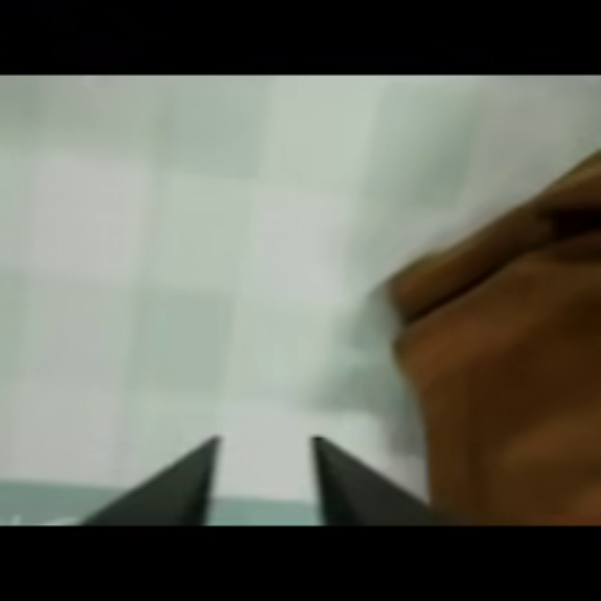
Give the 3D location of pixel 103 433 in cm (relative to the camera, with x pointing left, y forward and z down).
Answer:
(6.8, 26.4, 4.3)

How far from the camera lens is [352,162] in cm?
24.5

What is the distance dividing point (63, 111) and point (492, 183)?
17.1cm

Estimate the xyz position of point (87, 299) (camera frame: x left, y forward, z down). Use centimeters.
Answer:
(7.0, 24.9, -1.4)

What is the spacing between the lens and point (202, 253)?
24.9cm

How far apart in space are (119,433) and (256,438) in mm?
59

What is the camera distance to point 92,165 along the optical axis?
235 millimetres

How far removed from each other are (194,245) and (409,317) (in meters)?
0.10

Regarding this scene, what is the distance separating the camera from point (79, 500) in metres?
0.27

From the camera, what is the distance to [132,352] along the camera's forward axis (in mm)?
257

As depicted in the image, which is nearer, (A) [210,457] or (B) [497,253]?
(A) [210,457]

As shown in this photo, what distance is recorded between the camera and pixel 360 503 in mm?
146

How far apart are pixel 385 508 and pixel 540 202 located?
0.17 m

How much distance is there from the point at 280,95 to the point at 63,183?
0.09 meters

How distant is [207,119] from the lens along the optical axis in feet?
0.77

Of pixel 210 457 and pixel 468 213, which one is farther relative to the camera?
pixel 468 213

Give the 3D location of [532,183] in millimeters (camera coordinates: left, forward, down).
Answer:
(-112, 255, -62)

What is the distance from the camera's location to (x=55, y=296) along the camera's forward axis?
24.7 centimetres

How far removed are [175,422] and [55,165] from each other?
4.54 inches

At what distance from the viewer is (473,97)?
242 mm
